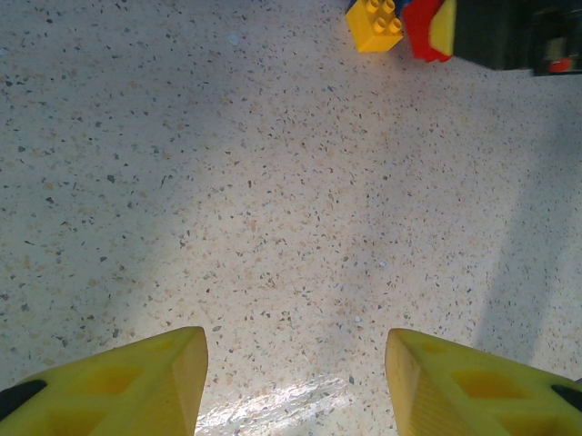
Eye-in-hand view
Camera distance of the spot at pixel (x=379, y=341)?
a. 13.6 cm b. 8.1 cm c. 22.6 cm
c
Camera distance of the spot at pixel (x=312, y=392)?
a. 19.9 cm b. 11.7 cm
a
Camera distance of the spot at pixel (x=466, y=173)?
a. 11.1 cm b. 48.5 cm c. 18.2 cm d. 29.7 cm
d
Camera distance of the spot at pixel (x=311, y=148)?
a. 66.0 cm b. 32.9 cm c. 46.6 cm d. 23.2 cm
d
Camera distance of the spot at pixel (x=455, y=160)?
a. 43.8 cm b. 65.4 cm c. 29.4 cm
c
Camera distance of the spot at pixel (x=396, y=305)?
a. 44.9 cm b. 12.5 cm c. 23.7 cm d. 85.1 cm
c
